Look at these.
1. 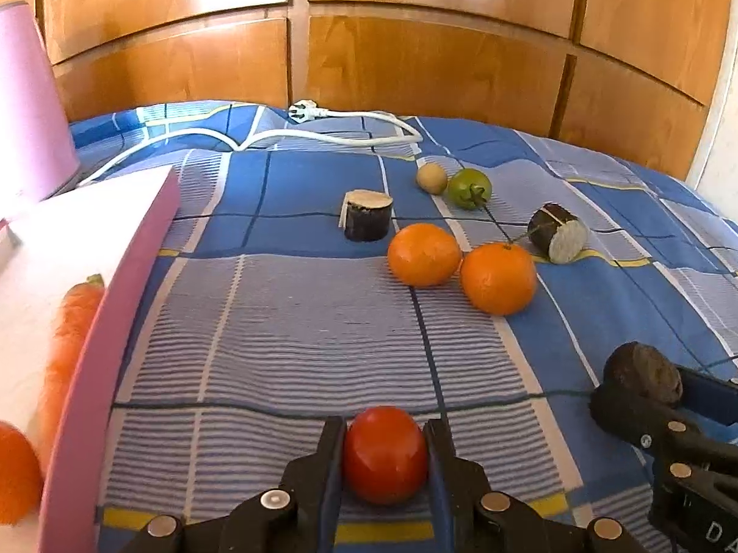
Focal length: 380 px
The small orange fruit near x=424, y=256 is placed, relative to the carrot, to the right in this shot.
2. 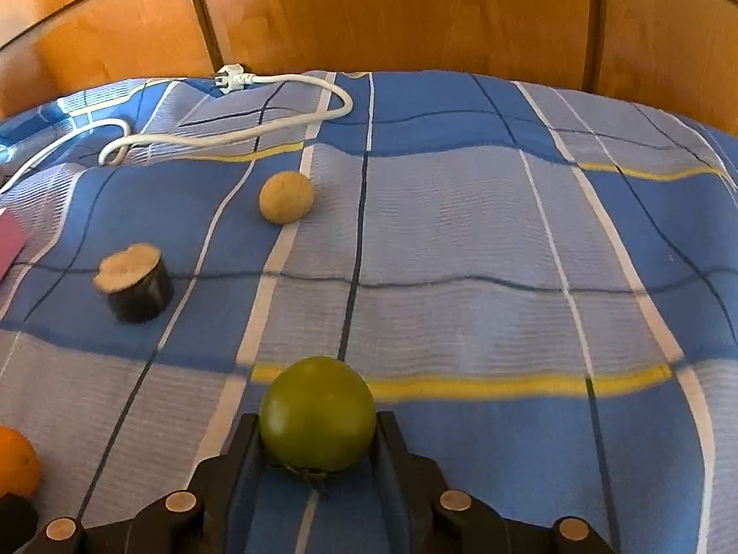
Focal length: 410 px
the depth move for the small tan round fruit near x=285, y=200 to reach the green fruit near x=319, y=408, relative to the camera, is closer
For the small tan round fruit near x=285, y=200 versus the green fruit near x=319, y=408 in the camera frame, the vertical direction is up.
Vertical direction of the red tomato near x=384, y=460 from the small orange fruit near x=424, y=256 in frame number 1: down
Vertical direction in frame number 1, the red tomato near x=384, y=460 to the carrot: up.
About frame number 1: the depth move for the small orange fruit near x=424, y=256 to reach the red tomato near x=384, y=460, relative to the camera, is closer
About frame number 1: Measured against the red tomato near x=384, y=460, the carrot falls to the left in the image.
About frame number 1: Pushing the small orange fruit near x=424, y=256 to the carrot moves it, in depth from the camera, closer
